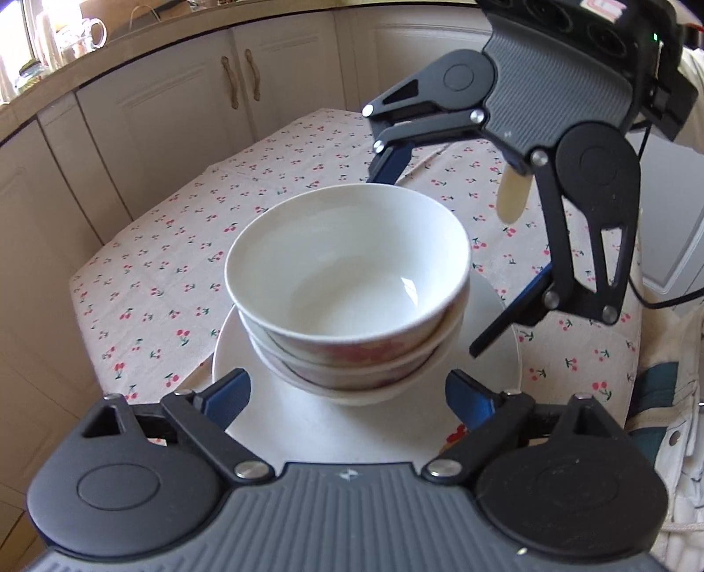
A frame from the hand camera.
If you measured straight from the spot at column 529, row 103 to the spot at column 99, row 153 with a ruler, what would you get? 27.6 inches
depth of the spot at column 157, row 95 19.8 inches
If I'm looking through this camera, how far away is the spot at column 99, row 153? 18.3 inches
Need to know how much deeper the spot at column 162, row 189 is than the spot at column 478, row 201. 11.6 inches
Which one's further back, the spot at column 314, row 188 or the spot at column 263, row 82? the spot at column 263, row 82
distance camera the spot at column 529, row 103 4.7 inches
